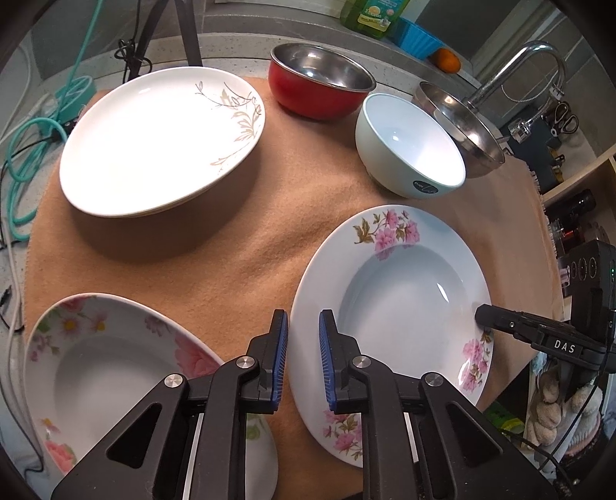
Operator: So which is further, the point at 161,127 or the point at 445,129?
Robot: the point at 445,129
Operator: Which object lies further away from the lens, the point at 487,197 or the point at 312,167?
Robot: the point at 487,197
Operator: Tell me the distance between the camera and the pink-flowered plate at pixel 404,304. A rough figure will do.
Robot: 16 cm
Operator: Are the camera and the point at 320,52 separated by more than 8 cm? Write 1 for yes and 0 for no.
Robot: 1
